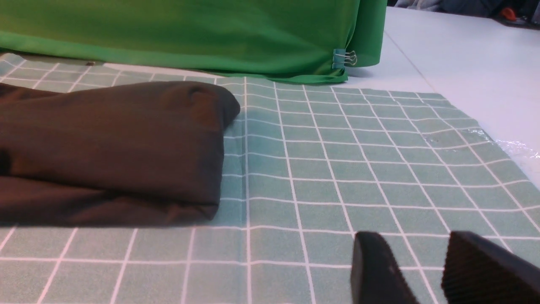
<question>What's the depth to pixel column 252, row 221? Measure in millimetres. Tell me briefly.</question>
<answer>Looks like 355 mm.</answer>
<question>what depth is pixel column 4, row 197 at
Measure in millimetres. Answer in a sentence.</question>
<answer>It's 335 mm away.</answer>
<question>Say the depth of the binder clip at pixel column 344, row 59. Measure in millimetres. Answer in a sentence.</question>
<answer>I'd estimate 667 mm.</answer>
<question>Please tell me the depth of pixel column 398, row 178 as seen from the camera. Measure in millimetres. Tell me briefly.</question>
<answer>About 443 mm.</answer>
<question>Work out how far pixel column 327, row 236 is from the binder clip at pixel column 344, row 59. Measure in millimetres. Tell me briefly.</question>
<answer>Estimated: 407 mm.</answer>
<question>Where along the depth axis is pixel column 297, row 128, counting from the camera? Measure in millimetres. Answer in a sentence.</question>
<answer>I'd say 514 mm.</answer>
